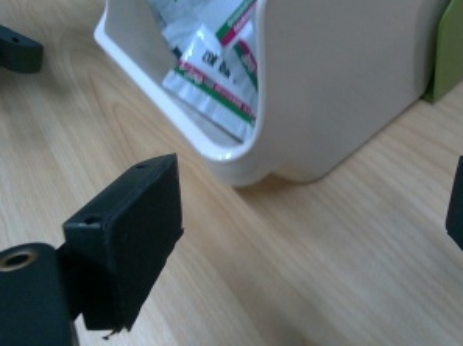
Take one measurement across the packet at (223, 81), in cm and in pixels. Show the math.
Real span ≈ 2.8 cm
Edge pixels: (202, 112), (237, 63)
Span in pixels = √((237 − 202)² + (112 − 63)²) = 60 px
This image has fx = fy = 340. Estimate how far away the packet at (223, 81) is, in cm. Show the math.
Depth = focal length × real span / span in pixels = 340 × 2.8 / 60 = 15.9 cm
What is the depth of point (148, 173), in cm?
8.1
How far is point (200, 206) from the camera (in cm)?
17.3
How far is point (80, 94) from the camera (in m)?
0.237
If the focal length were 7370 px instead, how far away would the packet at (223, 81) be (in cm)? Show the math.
Depth = focal length × real span / span in pixels = 7370 × 2.8 / 60 = 343.9 cm
